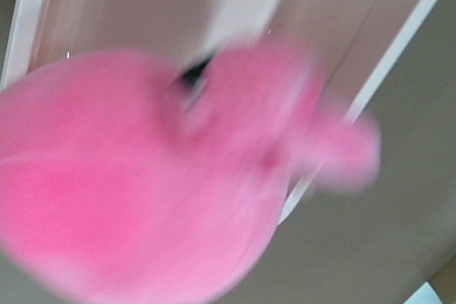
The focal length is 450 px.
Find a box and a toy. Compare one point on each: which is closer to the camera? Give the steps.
Box: pixel (33, 1), depth ≈ 25.1 cm
Toy: pixel (138, 184), depth ≈ 20.6 cm
Comparison: 20.6 < 25.1
Closer: toy
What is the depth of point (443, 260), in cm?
68.0
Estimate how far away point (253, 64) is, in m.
0.22
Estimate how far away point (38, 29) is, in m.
0.26
